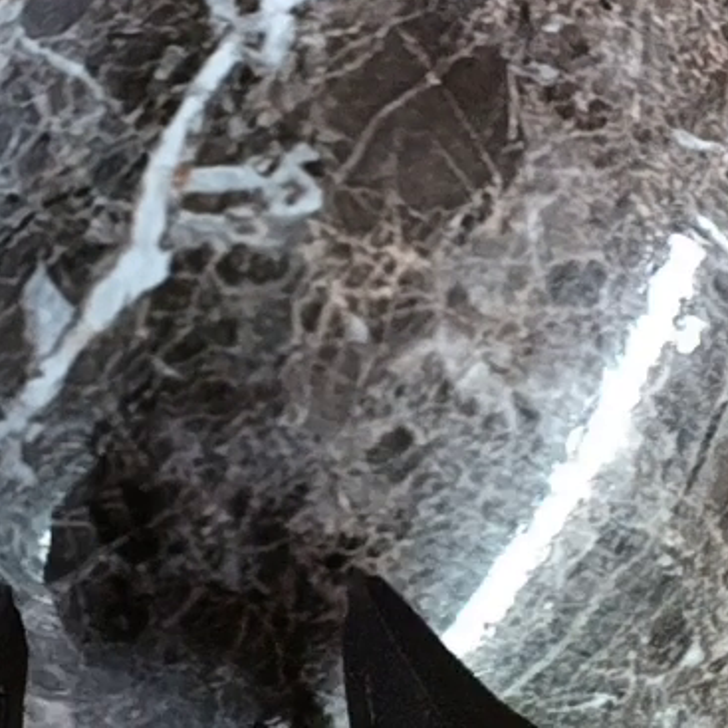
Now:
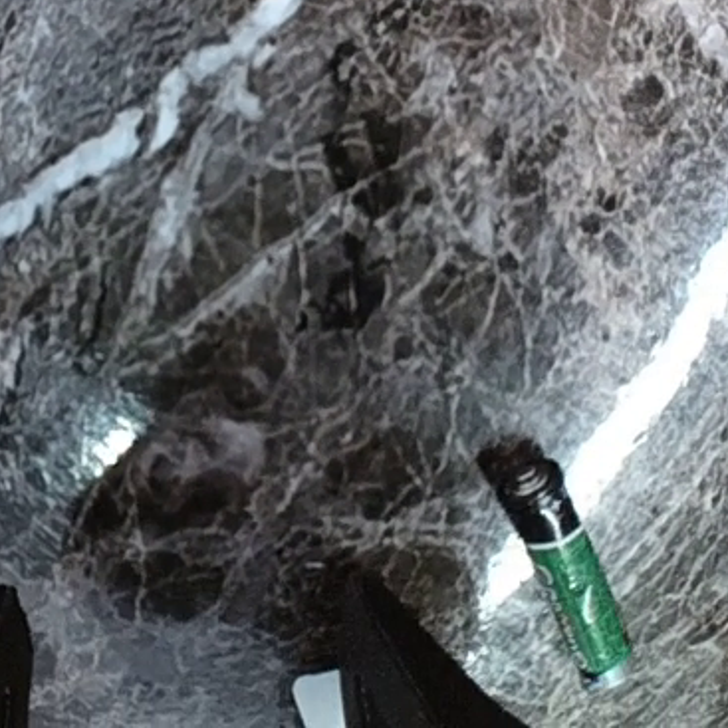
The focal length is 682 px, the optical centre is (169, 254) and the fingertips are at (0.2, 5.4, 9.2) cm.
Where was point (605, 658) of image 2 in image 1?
out of view
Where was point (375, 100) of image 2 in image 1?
[129, 471]
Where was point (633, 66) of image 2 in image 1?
[380, 421]
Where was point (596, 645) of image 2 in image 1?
out of view
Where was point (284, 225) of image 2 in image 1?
[63, 568]
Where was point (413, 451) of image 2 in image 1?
[190, 723]
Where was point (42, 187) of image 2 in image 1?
out of view
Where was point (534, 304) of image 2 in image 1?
[282, 624]
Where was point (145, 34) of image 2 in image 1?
out of view
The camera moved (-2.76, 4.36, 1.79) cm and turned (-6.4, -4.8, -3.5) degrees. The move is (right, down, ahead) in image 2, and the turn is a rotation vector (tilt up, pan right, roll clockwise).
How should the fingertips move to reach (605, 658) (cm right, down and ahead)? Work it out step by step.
In image 1: out of view, so can't triangulate
Estimated depth ~ 8.0 cm
Right of the camera ~ 6.9 cm
Down from the camera ~ 6.4 cm
From the fingertips = (right, down, depth) - fingertips = (6.9, 6.4, 8.0) - (0.2, 5.4, 9.2) = (6.7, 1.0, -1.2) cm
Would closing now pinch that exact spot? no
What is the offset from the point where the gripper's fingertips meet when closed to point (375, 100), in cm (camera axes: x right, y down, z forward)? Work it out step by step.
In image 1: (129, 471)
Lens distortion: small
Without the rotation = (129, 471) rotated by (6.4, 4.8, 3.5) degrees = (176, 388)
Parallax in y = 388 - 100 = 288 px
Pixels from centre = 388 - 254 = 134 px
Depth = (focal length * move down - pixels from centre * move ahead) / parallax = (682 * 4.36 - 134 * 1.79) / 288 = (2973.52 - 239.86) / 288 = 2733.66 / 288 = 9.5 cm
Right of the camera ~ 3.0 cm
Down from the camera ~ -2.3 cm
From the fingertips = (right, down, depth) - fingertips = (3.0, -2.3, 9.5) - (0.2, 5.4, 9.2) = (2.8, -7.7, 0.3) cm
Would closing now pinch that exact spot? no
